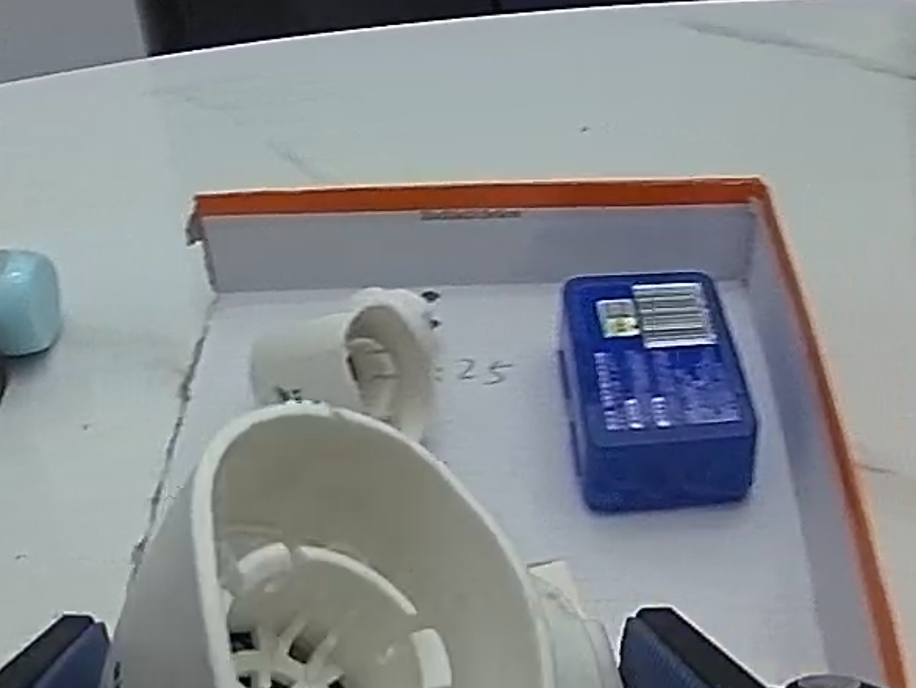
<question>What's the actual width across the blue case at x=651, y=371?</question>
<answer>2.4 in</answer>
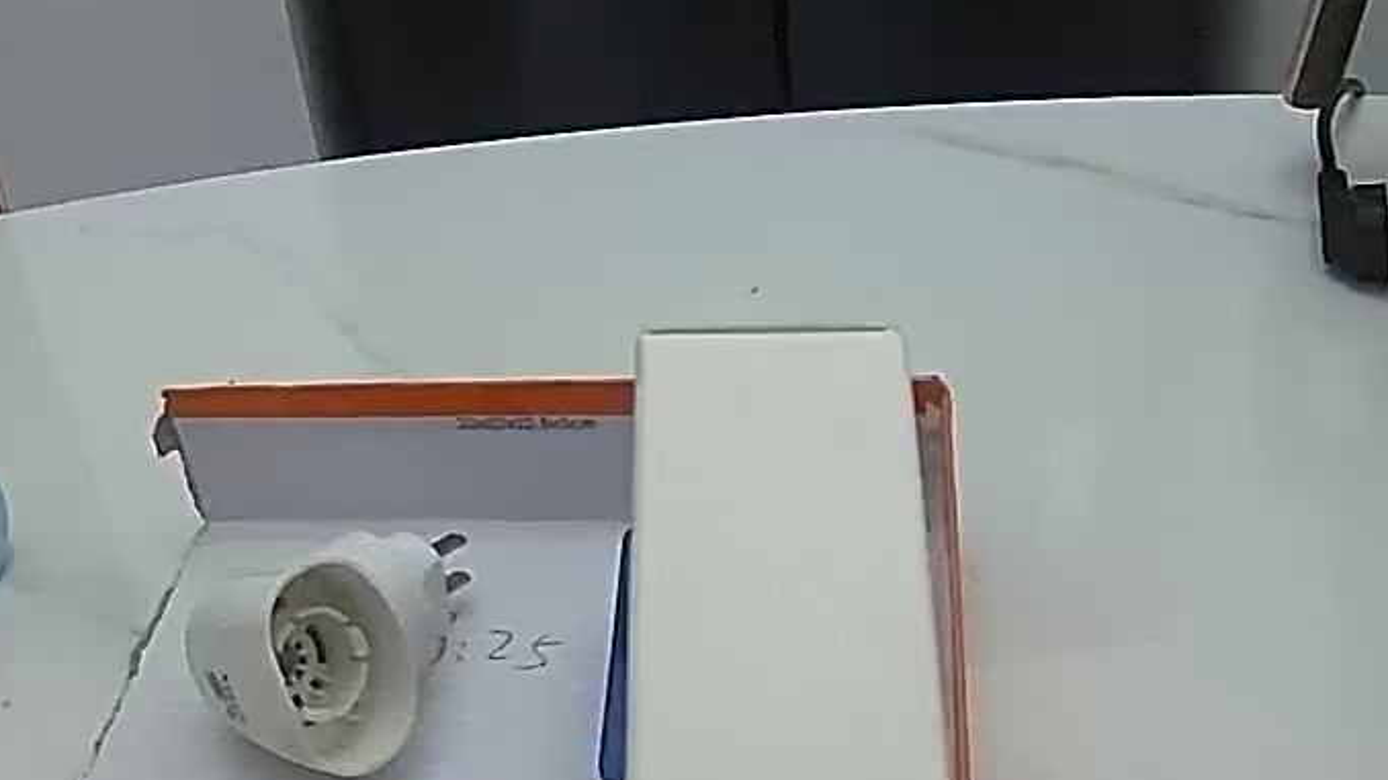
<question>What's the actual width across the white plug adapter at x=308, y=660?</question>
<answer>2.2 in</answer>
